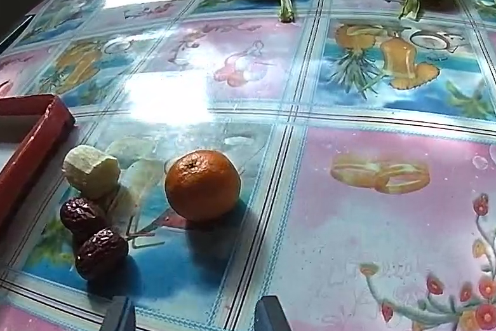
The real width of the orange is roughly 1.4 inches.
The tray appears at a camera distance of 9.2 inches.
